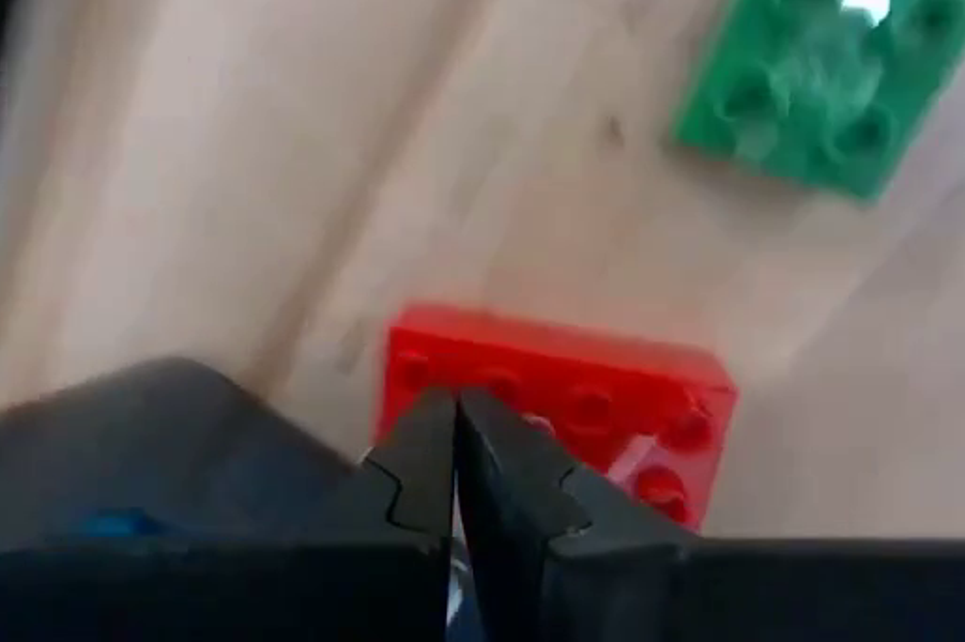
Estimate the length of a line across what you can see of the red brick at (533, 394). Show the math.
Actual size ≈ 6.1 cm
Edges: (385, 354), (722, 446)
Size in pixels = √((722 - 385)² + (446 - 354)²) = 349 px
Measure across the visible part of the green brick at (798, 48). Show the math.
Actual size ≈ 3.1 cm
Edges: (723, 19), (934, 102)
Size in pixels = √((934 - 723)² + (102 - 19)²) = 227 px
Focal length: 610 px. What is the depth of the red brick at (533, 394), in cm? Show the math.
Depth = focal length · actual size / size in pixels = 610 · 6.1 / 349 = 10.7 cm
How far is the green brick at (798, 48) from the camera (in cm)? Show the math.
Depth = focal length · actual size / size in pixels = 610 · 3.1 / 227 = 8.3 cm
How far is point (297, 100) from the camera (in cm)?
12.9
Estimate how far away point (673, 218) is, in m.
0.12
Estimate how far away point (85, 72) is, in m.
0.14
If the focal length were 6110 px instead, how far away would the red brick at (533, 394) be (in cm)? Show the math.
Depth = focal length · actual size / size in pixels = 6110 · 6.1 / 349 = 106.8 cm
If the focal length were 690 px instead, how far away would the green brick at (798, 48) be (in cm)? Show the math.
Depth = focal length · actual size / size in pixels = 690 · 3.1 / 227 = 9.4 cm
